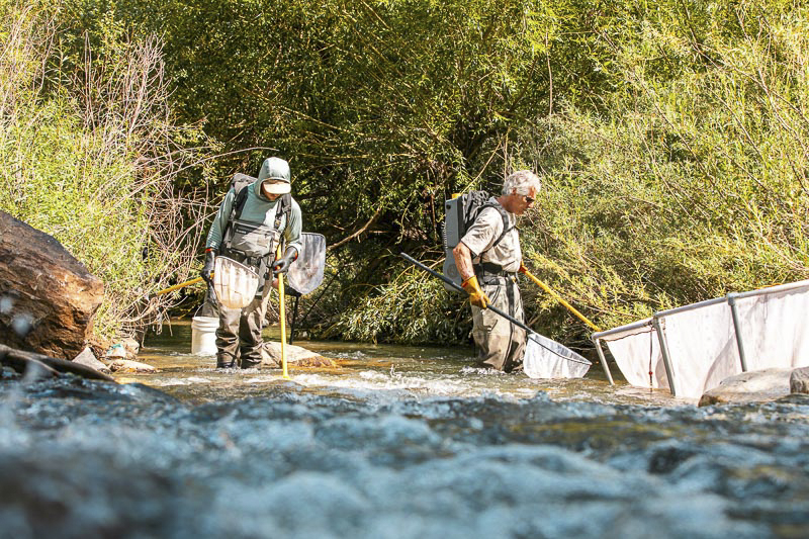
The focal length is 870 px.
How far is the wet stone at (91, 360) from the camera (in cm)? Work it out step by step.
Edges: (83, 348), (109, 374)
Real size ≈ 35.5 cm
Size in pixels = √((109 - 83)² + (374 - 348)²) = 37 px
Depth = focal length × real size / size in pixels = 870 × 35.5 / 37 = 834.7 cm
